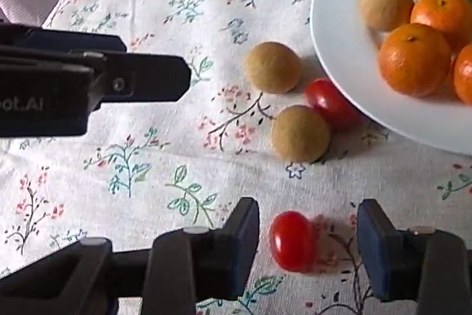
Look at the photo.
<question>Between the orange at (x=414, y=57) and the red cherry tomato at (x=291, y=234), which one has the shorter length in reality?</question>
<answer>red cherry tomato</answer>
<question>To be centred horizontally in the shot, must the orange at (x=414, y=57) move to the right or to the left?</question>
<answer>left</answer>
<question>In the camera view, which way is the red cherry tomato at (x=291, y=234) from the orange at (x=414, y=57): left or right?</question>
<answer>left</answer>
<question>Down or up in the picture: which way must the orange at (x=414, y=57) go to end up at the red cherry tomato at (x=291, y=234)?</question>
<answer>down</answer>
